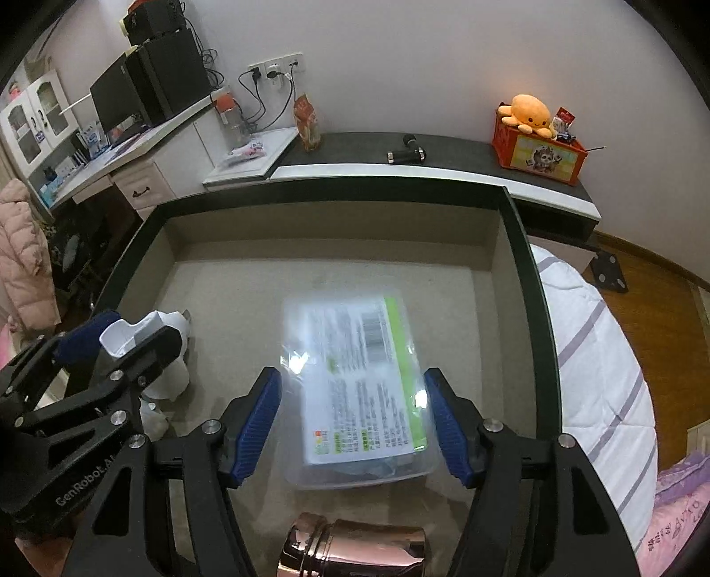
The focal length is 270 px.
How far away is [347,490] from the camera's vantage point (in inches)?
4.59

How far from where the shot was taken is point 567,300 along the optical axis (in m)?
0.151

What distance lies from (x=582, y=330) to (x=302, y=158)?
985mm

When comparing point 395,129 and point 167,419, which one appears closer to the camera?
point 167,419

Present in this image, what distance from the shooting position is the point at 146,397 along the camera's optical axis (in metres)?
0.133

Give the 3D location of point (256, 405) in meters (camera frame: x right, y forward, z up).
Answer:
(-0.031, 0.084, -0.034)

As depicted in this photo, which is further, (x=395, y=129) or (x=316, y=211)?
(x=395, y=129)

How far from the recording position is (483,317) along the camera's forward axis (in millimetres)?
156

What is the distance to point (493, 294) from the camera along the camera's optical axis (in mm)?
161

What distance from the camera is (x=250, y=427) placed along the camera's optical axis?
7.5 cm

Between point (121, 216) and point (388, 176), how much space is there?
244.7 centimetres

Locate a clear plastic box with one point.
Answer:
(355,386)

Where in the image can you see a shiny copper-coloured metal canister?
(355, 551)

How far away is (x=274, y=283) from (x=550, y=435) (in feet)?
0.610

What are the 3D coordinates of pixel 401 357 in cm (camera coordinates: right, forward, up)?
(2.2, 11.6, -2.3)

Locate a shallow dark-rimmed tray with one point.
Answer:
(527,275)

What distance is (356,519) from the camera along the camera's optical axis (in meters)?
0.107

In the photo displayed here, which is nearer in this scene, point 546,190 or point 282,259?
point 282,259

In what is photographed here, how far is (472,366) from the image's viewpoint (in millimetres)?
142

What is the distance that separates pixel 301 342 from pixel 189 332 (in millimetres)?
114
